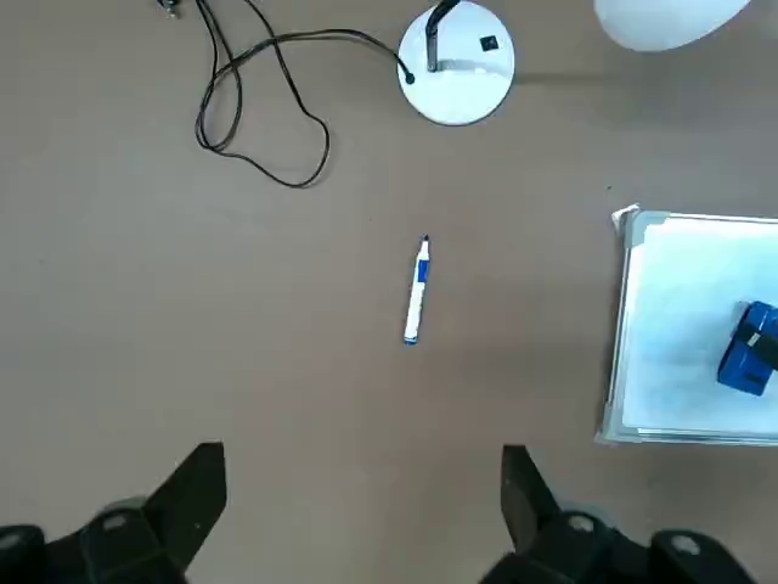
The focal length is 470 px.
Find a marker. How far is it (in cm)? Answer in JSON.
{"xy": [422, 258], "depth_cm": 59.1}
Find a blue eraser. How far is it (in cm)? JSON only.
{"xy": [747, 365], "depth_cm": 57.3}
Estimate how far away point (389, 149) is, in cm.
58.2
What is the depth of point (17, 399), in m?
0.617
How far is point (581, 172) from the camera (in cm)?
58.5
